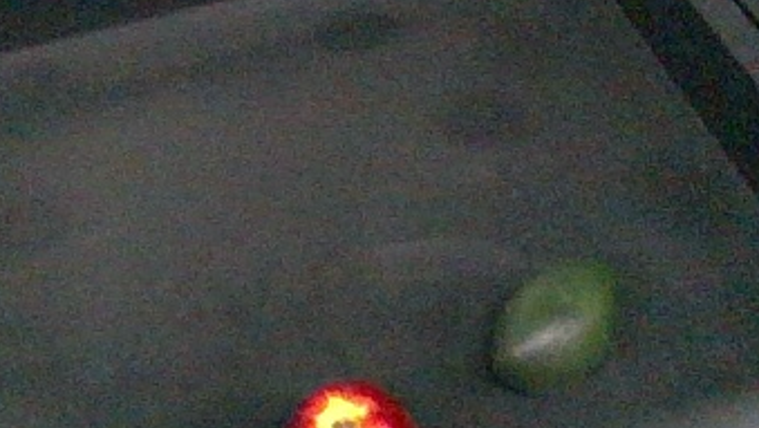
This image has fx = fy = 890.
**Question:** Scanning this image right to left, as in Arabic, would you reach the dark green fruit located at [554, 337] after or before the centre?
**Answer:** before

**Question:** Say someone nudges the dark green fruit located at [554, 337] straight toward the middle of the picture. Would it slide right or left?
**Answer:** left

